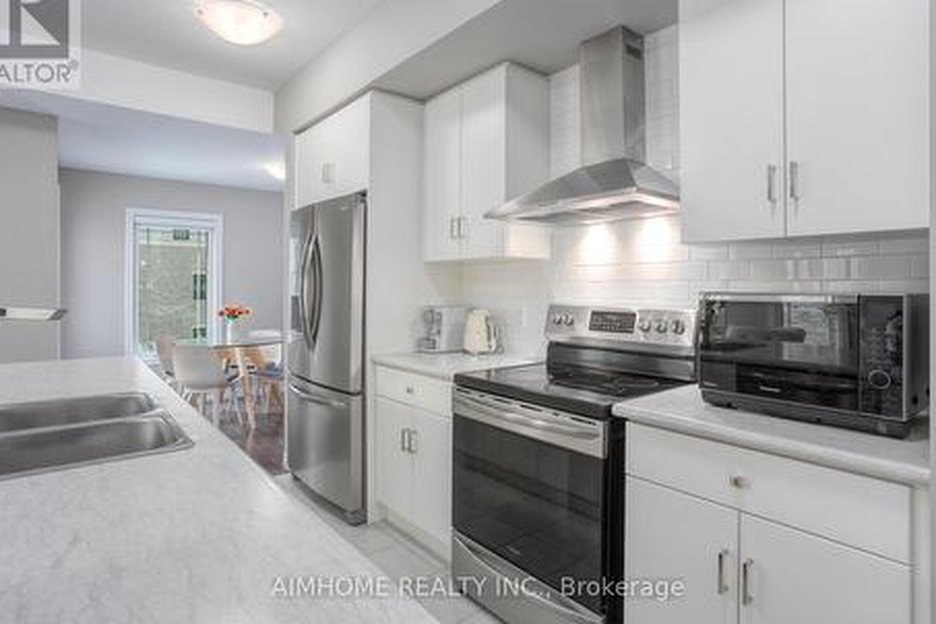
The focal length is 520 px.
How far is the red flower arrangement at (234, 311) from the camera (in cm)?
495.3
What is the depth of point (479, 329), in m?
2.758
